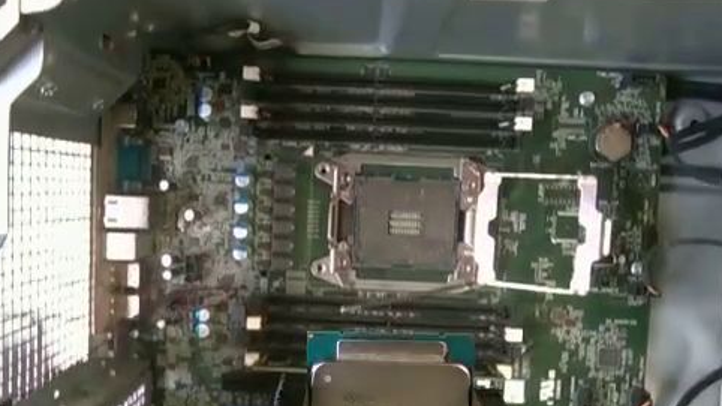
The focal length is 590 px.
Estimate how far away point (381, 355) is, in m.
0.162
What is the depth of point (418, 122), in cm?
33.1
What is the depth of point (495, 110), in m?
0.327
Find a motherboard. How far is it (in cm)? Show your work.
Position in the image: (397, 198)
Edges: (159, 256), (643, 268)
Span in pixels = √((643 − 159)² + (268 − 256)²) = 484 px
Actual span ≈ 27.4 cm
Distance from the camera = focal length × actual span ÷ span in pixels = 590 × 27.4 ÷ 484 = 33.4 cm
